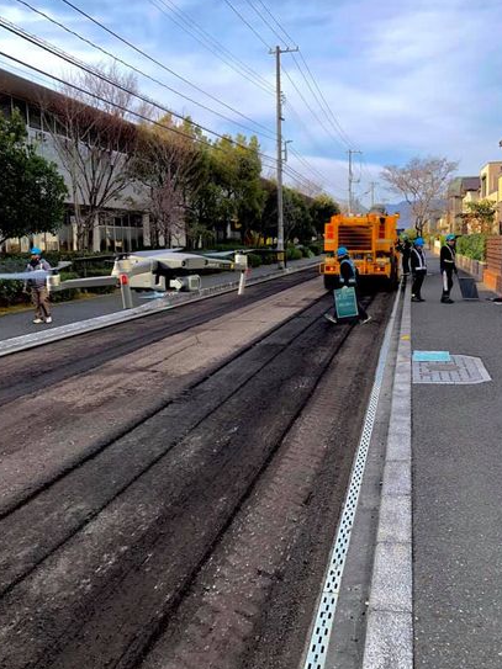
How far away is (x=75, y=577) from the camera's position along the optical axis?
3.61 m

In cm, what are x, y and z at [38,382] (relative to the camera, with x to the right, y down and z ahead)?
(-296, 67, 860)

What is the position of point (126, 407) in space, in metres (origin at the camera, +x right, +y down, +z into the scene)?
(-1.44, 0.84, 7.16)

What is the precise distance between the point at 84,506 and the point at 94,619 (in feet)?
4.62

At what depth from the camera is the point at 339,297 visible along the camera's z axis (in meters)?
13.6

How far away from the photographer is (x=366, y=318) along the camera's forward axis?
13.9 meters

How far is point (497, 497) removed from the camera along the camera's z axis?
14.6ft

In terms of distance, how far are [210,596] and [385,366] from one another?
6.26 m

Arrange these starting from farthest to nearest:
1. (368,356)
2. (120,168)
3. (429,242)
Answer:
(429,242) > (120,168) > (368,356)

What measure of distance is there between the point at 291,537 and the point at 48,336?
9.78 m

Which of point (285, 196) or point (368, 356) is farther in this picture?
point (285, 196)

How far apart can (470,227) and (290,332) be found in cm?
4051

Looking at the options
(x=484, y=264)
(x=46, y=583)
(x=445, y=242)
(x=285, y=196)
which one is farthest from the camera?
(x=285, y=196)

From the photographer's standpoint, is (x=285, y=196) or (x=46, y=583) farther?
(x=285, y=196)

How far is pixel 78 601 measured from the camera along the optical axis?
3366mm

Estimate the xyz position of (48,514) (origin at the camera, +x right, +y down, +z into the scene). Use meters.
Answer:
(-1.46, 1.30, 4.45)

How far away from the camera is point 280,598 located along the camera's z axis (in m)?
3.41

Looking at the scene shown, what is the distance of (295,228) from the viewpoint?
5947 centimetres

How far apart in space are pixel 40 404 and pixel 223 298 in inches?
553

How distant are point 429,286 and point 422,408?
1667cm

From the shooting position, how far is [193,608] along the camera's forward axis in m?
3.33

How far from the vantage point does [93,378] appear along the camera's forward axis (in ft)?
28.7

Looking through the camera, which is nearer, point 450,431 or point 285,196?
point 450,431
